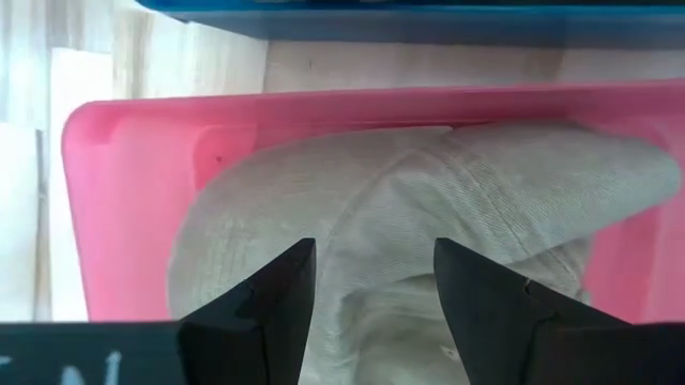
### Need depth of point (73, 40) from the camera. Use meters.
0.208 meters.

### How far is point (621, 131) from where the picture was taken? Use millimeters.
160 millimeters.

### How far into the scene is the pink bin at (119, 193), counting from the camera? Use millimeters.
155 millimeters.

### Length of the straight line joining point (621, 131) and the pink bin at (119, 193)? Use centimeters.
23.3 centimeters.

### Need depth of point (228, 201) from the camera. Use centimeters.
15.3 centimeters.

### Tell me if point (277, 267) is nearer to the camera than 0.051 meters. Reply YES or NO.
NO.

